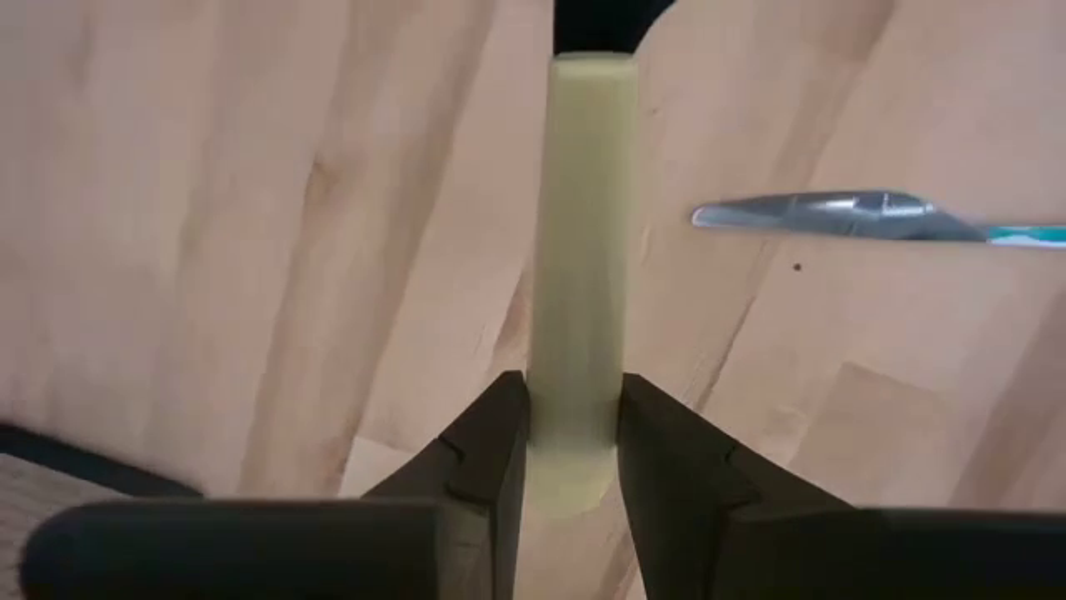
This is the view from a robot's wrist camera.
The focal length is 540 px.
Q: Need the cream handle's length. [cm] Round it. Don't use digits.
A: eight centimetres
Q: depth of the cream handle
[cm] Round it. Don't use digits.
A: nine centimetres
